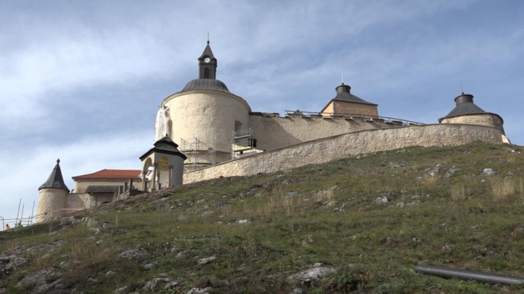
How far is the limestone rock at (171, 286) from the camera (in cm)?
794.1
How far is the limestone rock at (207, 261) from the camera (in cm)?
904.7
